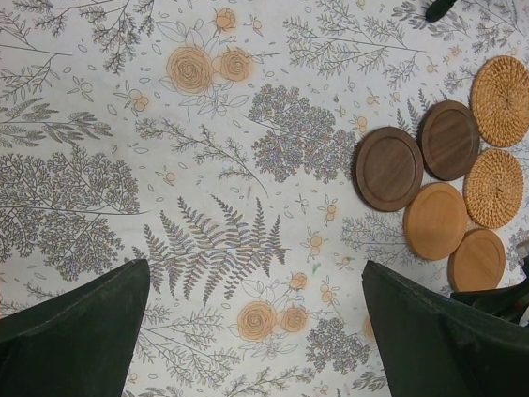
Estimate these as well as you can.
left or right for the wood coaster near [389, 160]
right
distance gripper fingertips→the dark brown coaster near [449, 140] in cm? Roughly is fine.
~36 cm
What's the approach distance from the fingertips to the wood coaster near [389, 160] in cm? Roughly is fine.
~22 cm
